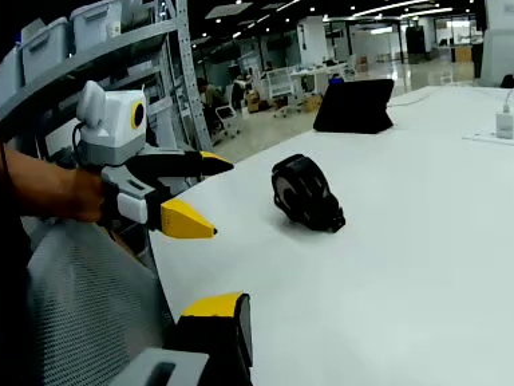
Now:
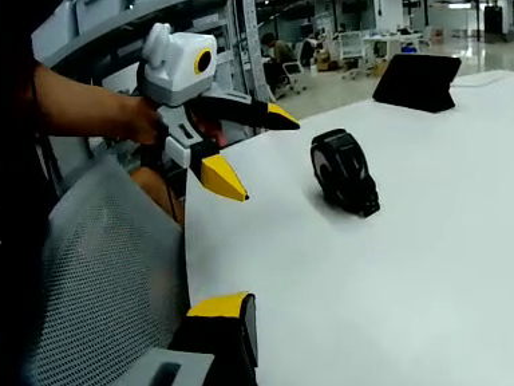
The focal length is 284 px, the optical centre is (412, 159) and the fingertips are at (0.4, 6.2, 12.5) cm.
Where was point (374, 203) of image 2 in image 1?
[340, 218]
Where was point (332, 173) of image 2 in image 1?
[297, 196]
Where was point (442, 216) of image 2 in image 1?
[404, 219]
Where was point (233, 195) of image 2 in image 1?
[199, 233]
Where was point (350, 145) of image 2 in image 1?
[310, 167]
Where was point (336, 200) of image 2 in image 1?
[304, 221]
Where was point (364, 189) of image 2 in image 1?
[329, 207]
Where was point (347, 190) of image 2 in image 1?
[313, 210]
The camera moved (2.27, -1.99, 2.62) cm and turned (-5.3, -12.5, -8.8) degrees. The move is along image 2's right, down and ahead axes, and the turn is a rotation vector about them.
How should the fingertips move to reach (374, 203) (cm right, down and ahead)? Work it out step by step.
In image 1: (340, 218)
Lens distortion: too large to triangulate
Depth ≈ 32.8 cm
Right of the camera = (x - centre x) * depth / focal length = (374 - 412) * 32.8 / 284 = -4.4 cm
Down from the camera = (y - centre y) * depth / focal length = (203 - 159) * 32.8 / 284 = 5.1 cm
Offset = (right, down, depth) - fingertips = (-4.4, 5.1, 32.8) - (0.4, 6.2, 12.5) = (-4.8, -1.1, 20.3) cm
Would closing now pinch that exact spot? no
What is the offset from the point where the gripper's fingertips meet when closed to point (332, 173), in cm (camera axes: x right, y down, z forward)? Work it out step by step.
In image 1: (297, 196)
Lens distortion: too large to triangulate
Depth ≈ 31.9 cm
Right of the camera ≈ -9.2 cm
Down from the camera ≈ 1.6 cm
Offset = (right, down, depth) - fingertips = (-9.2, 1.6, 31.9) - (0.4, 6.2, 12.5) = (-9.6, -4.6, 19.4) cm
Would closing now pinch that exact spot? no
